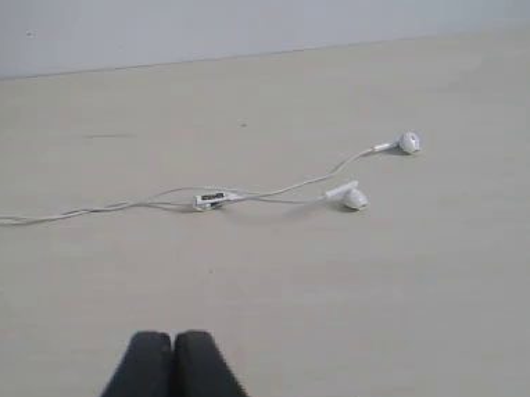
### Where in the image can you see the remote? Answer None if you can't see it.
[211, 199]

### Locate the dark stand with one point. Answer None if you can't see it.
None

